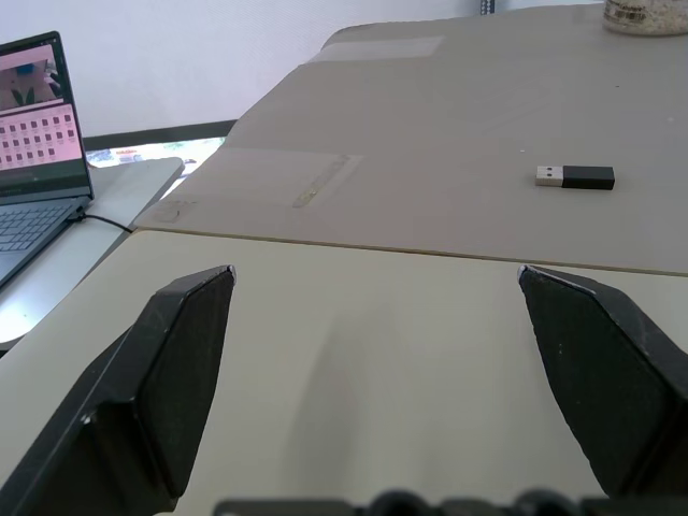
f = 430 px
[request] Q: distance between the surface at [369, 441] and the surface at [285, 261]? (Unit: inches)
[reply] 4 inches
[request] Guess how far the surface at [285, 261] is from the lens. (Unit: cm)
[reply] 20 centimetres
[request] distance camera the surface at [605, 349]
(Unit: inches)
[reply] 3 inches
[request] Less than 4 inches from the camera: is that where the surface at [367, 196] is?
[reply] no
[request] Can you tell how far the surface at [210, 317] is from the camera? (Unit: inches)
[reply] 3 inches
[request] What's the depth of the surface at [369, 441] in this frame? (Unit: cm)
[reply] 12 centimetres
